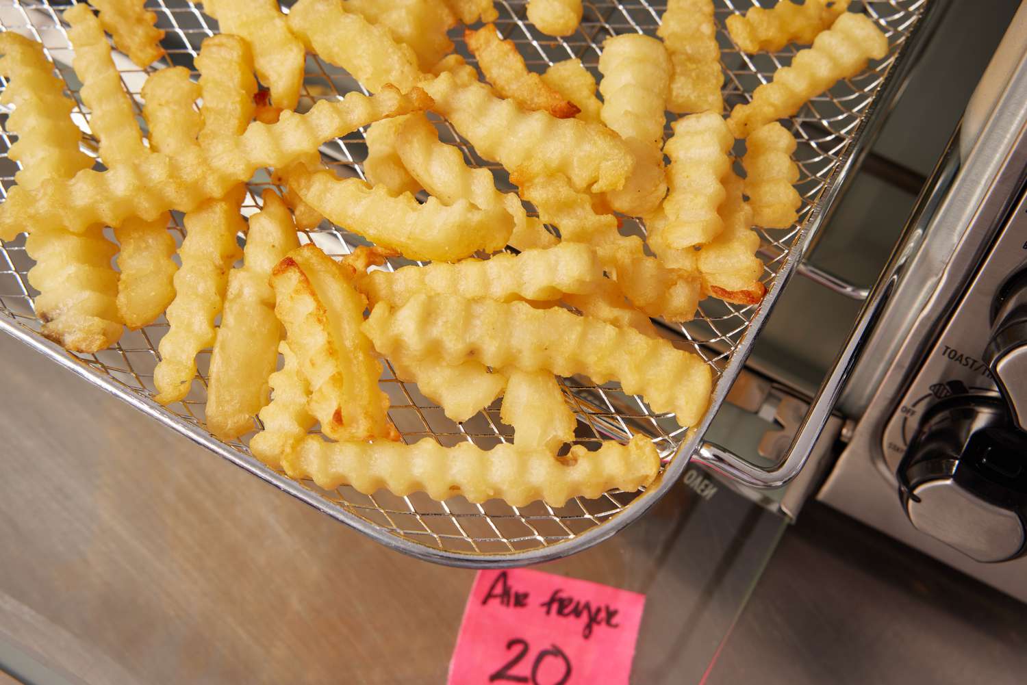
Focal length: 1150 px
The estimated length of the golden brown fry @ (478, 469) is 9 centimetres.
